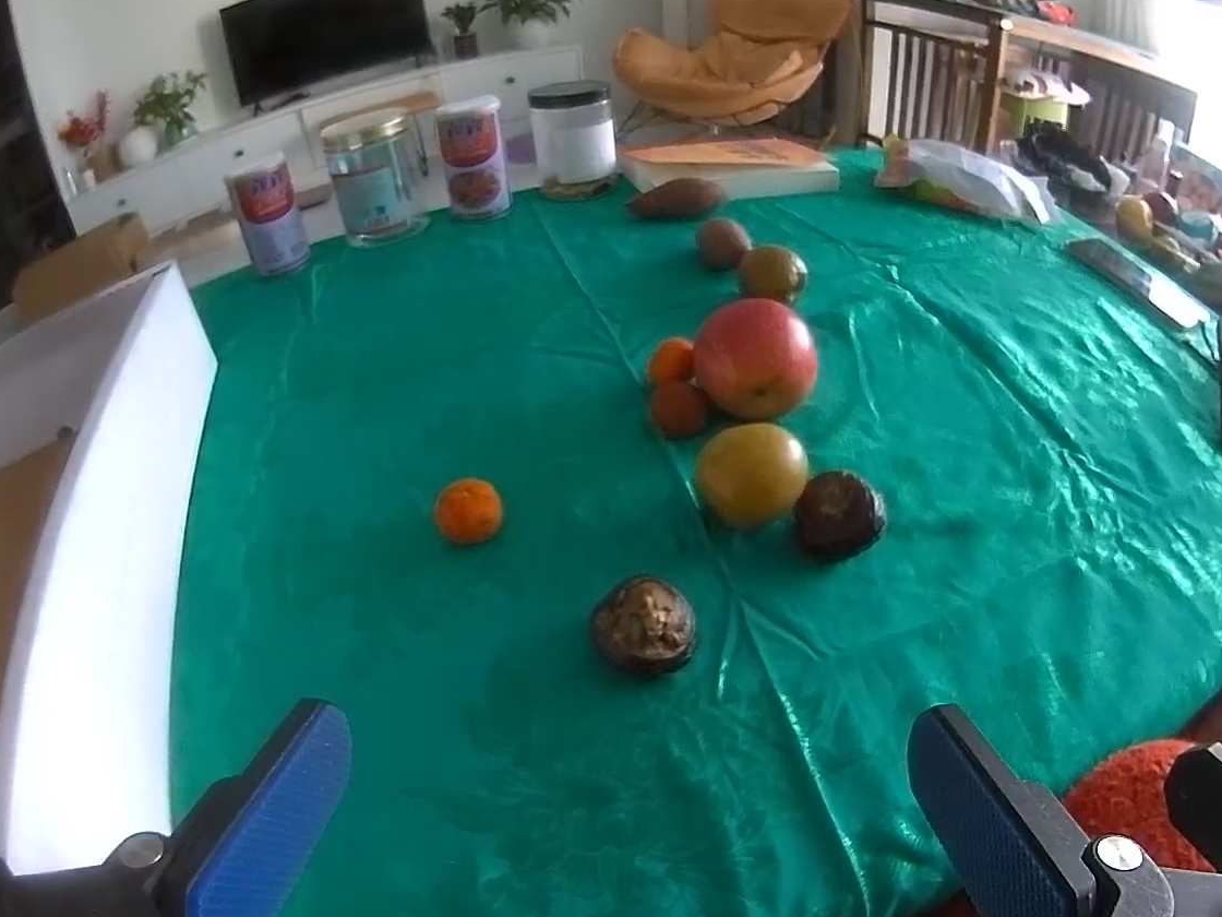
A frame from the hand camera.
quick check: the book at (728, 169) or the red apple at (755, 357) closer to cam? red apple
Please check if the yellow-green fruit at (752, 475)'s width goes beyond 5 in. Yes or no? no
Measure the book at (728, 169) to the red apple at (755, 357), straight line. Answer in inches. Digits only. 14.9
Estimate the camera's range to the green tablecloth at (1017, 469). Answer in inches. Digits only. 13.0
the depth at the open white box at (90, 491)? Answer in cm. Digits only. 23.1
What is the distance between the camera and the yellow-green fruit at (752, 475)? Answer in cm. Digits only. 28.7
